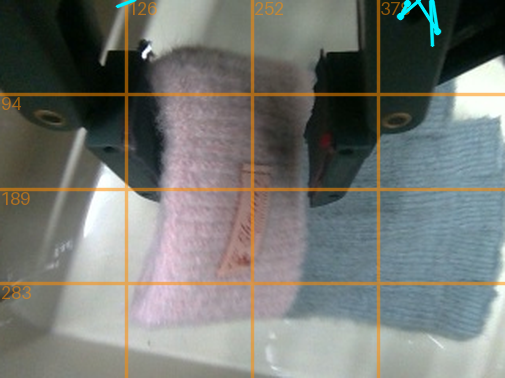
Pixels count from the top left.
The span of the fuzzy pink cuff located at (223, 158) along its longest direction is 7.5 centimetres.
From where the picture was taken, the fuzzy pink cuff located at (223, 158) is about 9.1 centimetres away.
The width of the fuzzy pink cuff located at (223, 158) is 4.2 centimetres.
